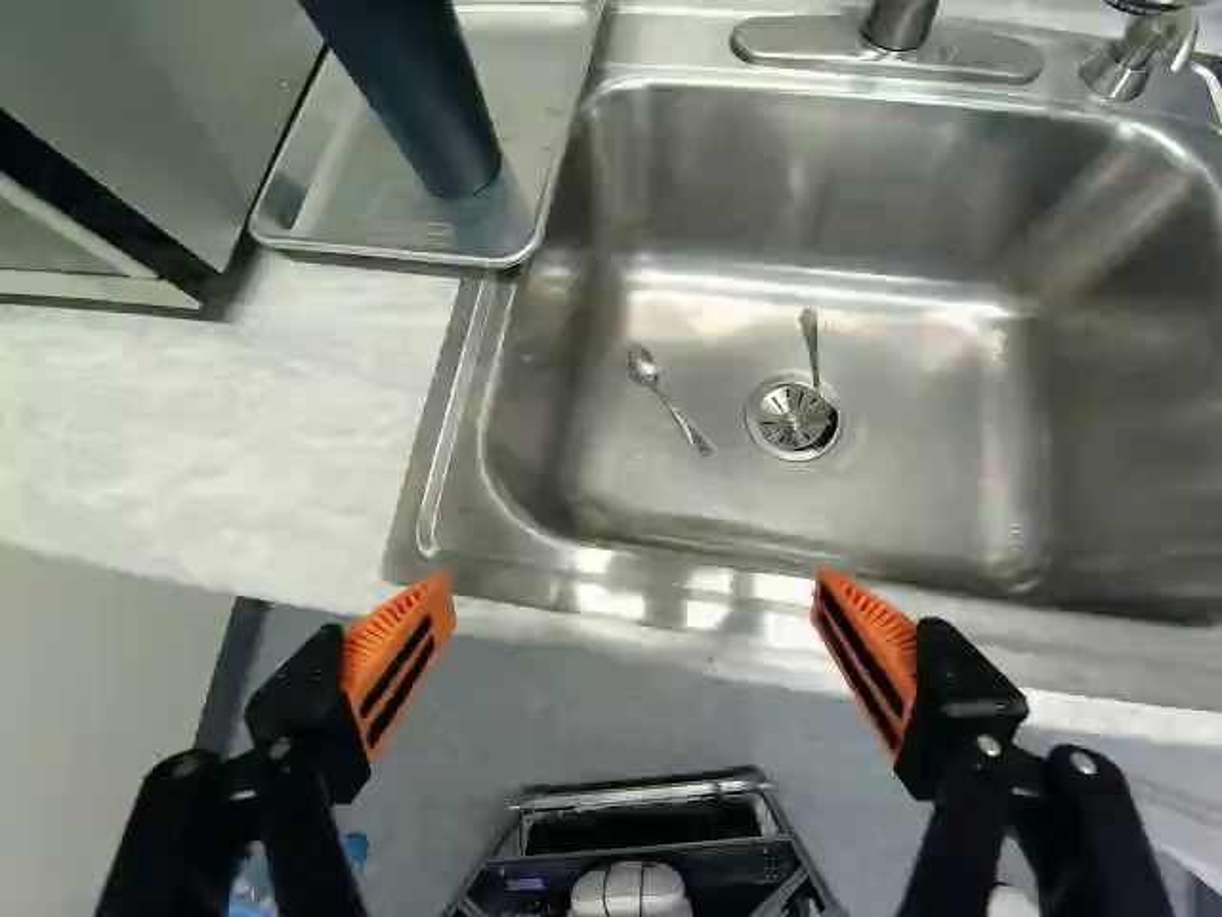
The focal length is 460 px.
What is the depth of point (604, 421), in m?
0.410
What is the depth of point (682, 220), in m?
0.501
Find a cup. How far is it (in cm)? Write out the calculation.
Pixel: (426, 106)
Endpoints: (374, 110), (467, 46)
Size in pixels = sqrt((467 - 374)^2 + (110 - 46)^2) = 113 px
Physical size: about 7.2 cm
Depth = focal length * physical size / size in pixels = 460 * 7.2 / 113 = 29.3 cm
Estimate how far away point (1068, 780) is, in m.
0.095
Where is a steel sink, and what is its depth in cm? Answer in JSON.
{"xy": [686, 486], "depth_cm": 39.1}
